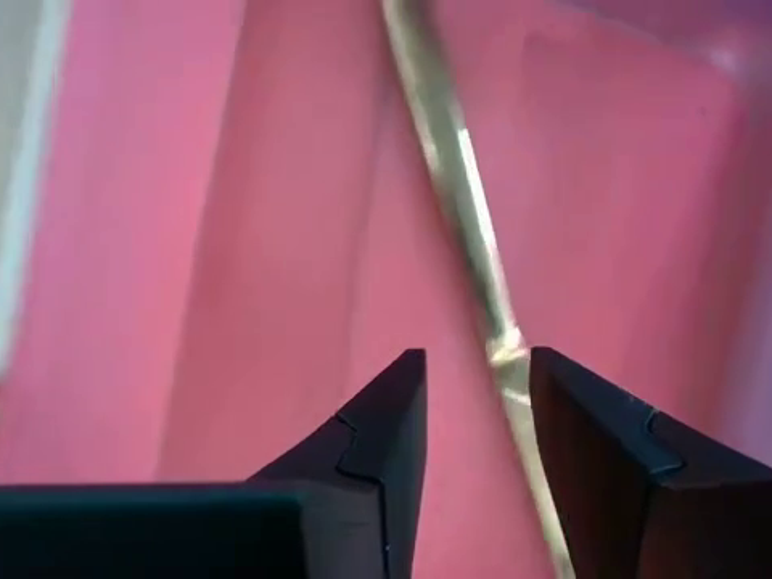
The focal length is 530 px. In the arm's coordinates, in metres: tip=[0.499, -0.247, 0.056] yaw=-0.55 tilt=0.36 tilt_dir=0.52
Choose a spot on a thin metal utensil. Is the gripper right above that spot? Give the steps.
Thin metal utensil: at (428, 86)
Where the gripper would land: (440, 337)
Error right in the picture ≈ -0.006 m
Error up in the picture ≈ 0.074 m
Picture right, in the arm's axes = (cos(yaw), sin(yaw)) = (cos(-0.55), sin(-0.55)) = (0.853, -0.523)
Picture up, in the arm's axes = (-sin(yaw), cos(yaw)) = (0.523, 0.853)
Move = error right × picture right + error up × picture up = -0.006 × (0.853, -0.523) + 0.074 × (0.523, 0.853) = (0.034, 0.066) m
Goal = tip + move = (0.499, -0.247) + (0.034, 0.066) = (0.533, -0.181) m
Distance to move = √(0.034² + 0.066²) = 0.074 m
Lined up (within 0.02 m)? 0.074 ≥ 0.02, so no
